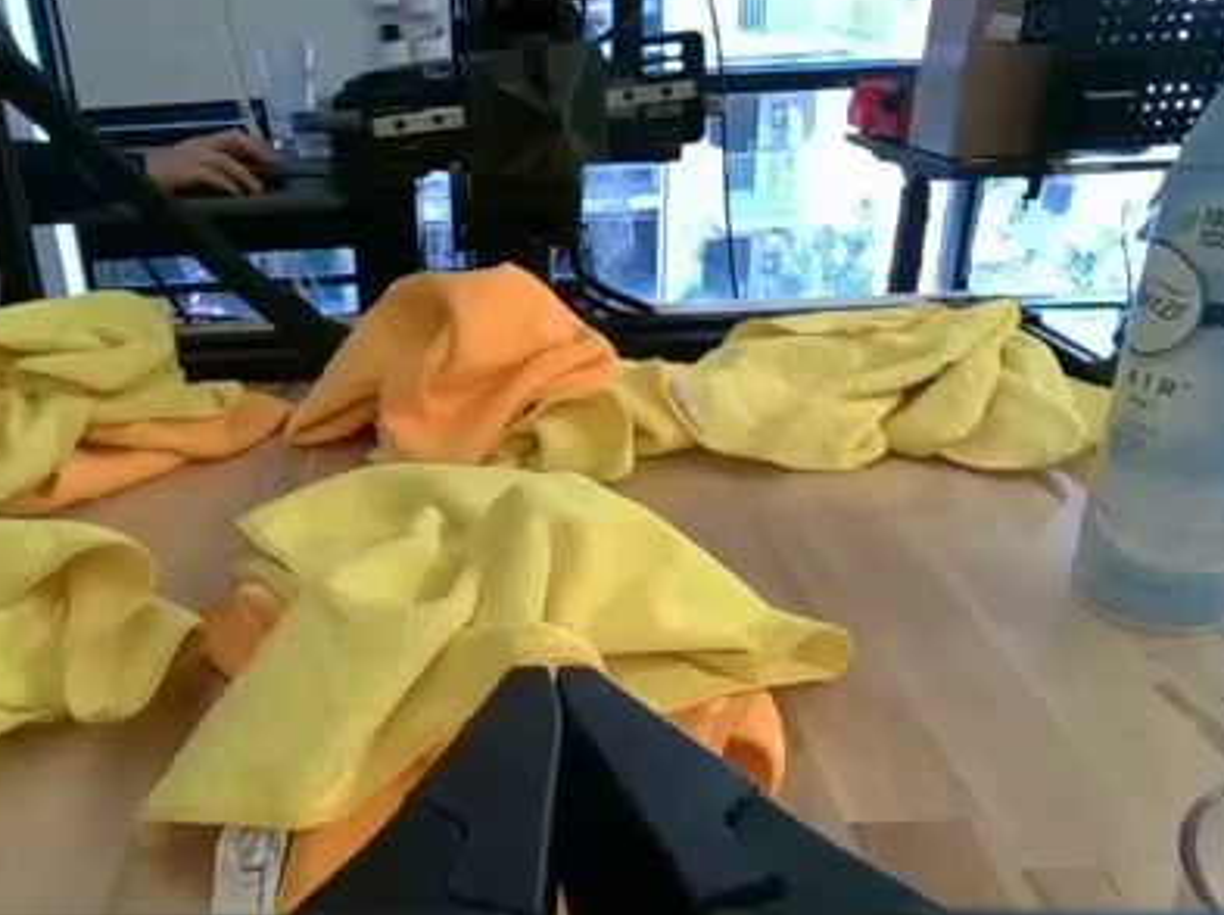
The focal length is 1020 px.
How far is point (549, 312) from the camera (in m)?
0.56
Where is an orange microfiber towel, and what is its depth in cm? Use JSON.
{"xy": [471, 350], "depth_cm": 54.1}
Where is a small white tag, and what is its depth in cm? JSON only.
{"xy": [250, 848], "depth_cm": 30.5}
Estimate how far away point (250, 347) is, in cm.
76.0
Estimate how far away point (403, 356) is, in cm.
57.2
